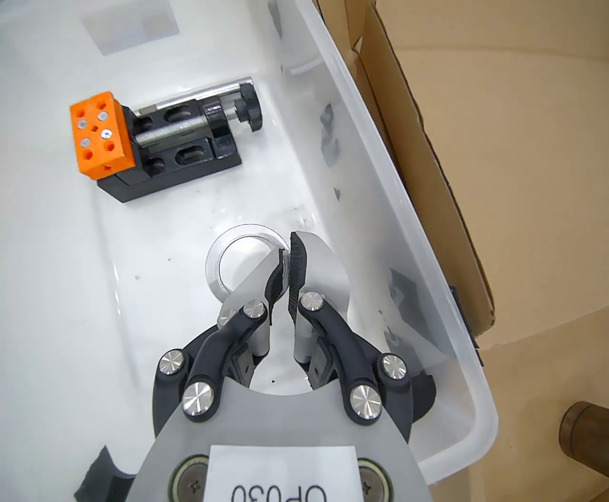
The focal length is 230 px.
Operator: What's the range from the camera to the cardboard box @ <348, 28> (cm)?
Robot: Somewhere near 15.2 cm.
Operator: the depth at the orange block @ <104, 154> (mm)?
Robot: 145 mm.
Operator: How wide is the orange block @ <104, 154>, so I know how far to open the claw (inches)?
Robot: Maybe 1.3 in.
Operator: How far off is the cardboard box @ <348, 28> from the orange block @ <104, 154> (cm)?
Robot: Estimated: 18.7 cm.
